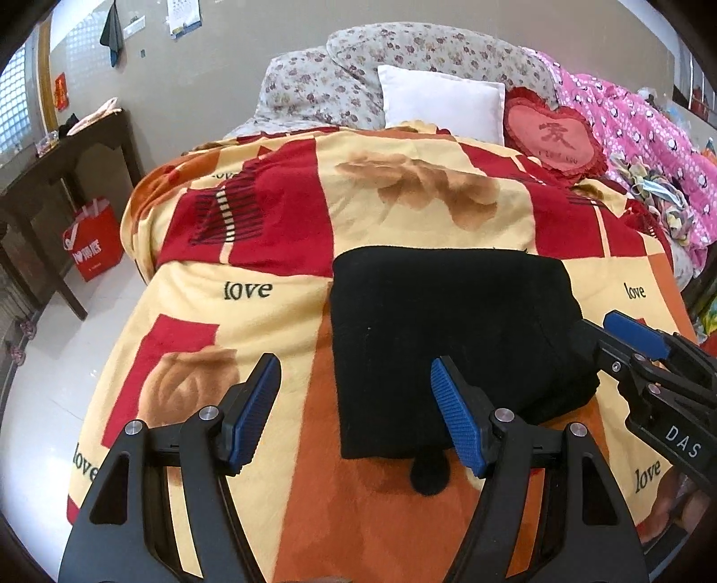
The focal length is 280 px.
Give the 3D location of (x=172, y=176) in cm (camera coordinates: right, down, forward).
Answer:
(-35.1, -22.6, 41.2)

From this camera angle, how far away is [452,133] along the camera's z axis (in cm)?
63.0

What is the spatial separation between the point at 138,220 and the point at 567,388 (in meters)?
0.613

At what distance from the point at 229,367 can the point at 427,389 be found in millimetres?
153

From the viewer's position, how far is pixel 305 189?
0.975 ft

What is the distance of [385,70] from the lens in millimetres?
646

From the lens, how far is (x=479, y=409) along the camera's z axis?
7.8cm

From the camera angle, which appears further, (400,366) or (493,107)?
(493,107)

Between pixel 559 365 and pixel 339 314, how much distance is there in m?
0.150

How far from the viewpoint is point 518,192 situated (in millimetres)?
278

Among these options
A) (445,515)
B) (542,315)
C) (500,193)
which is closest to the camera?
(445,515)

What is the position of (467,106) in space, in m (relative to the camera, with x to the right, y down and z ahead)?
(0.326, -0.541, 0.620)

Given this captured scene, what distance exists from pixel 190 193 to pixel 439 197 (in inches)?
12.69

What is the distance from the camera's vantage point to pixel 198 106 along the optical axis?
3.089 feet

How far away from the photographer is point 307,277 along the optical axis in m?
0.263

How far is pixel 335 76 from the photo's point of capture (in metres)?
0.682

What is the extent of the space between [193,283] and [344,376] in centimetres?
21.3

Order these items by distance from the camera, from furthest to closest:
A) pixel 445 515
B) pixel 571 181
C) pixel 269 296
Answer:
1. pixel 571 181
2. pixel 269 296
3. pixel 445 515

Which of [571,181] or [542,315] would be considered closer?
[542,315]

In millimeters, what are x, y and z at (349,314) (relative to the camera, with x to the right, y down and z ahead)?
(-4, 13, 175)

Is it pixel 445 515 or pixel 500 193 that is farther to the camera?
pixel 500 193

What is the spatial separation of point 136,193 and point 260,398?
54.8 centimetres

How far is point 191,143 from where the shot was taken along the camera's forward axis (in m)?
1.090
